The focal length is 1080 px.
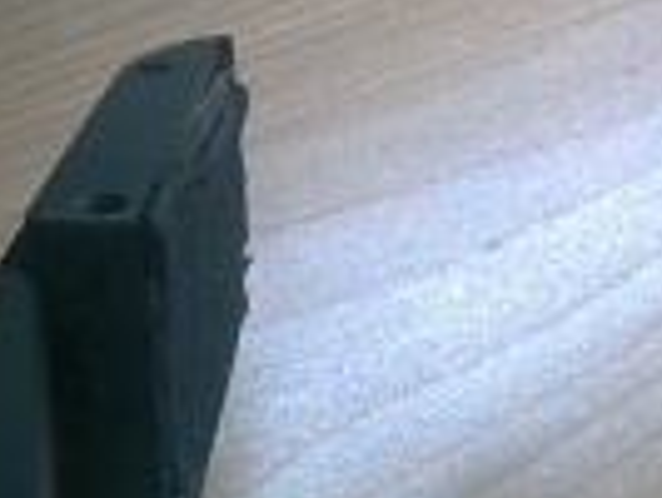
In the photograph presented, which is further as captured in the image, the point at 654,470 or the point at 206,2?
the point at 206,2

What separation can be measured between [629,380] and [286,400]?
0.152ft

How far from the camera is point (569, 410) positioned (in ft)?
0.470

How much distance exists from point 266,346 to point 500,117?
50 mm

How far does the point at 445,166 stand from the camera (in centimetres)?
15.7

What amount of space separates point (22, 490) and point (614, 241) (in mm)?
110

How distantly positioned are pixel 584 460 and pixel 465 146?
1.88 inches

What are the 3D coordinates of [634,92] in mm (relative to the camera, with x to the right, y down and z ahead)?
(48, -25, 166)

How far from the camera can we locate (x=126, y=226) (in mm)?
78

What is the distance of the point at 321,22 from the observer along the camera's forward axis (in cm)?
16.5

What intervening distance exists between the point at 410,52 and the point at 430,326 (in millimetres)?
44

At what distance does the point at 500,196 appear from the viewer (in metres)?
0.156

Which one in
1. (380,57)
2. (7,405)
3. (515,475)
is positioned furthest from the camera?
(380,57)

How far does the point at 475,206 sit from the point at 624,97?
0.032 metres

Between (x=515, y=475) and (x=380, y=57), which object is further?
(x=380, y=57)

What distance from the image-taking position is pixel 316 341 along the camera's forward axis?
144 mm

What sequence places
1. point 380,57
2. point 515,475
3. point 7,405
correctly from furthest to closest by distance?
point 380,57 → point 515,475 → point 7,405

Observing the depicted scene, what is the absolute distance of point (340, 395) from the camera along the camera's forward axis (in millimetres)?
141

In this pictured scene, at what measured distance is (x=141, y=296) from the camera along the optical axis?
80 mm

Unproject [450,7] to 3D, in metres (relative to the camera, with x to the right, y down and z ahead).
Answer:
(0.019, -0.039, 0.169)

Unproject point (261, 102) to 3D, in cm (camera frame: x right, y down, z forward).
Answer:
(-1.0, -2.2, 15.8)

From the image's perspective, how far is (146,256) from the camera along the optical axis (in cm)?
8.0
